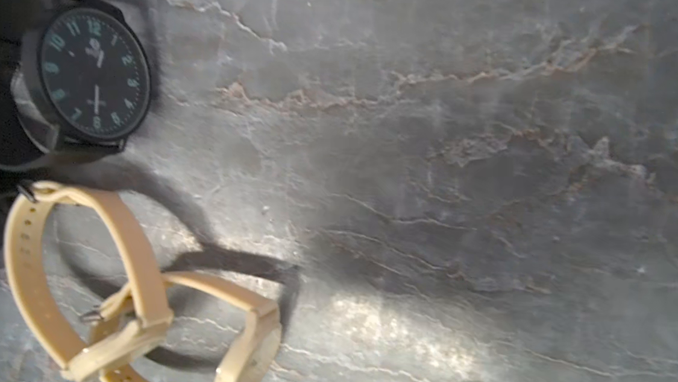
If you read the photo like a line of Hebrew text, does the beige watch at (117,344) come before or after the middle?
After
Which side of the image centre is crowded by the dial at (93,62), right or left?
Left
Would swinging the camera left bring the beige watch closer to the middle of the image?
Yes
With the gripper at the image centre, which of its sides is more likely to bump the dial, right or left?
Left
